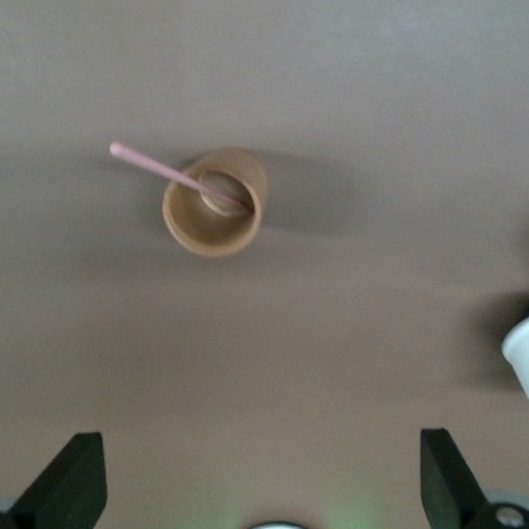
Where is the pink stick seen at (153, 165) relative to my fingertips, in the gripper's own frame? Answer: Left: 10 centimetres, up: 9 centimetres, forward: 25 centimetres.
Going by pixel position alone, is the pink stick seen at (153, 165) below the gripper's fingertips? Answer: No.
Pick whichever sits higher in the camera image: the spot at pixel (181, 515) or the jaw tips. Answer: The jaw tips.
